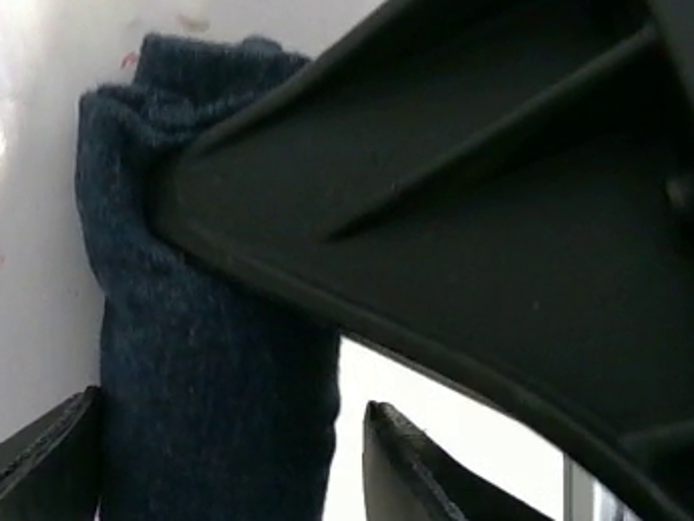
So how far is the point at (558,377) from the point at (101,351), in m? Round it. 0.08
So how far is the point at (31,395) from the point at (662,332), in m? Round it. 0.10
So how far is the point at (19,262) from the point at (347,186), in m? Round it. 0.06
Identify the one closer to the camera: the point at (31,395) or the point at (662,332). point at (662,332)
Quick one: depth of the point at (101,351), in m? Round it. 0.13
Compute the depth of the point at (19,262) in camera coordinates. In m, please. Round it. 0.13
distance camera the point at (101,11)
In m, please. Round it. 0.13
How far is the point at (347,186) from where the picture was taken, in m? Round it. 0.11
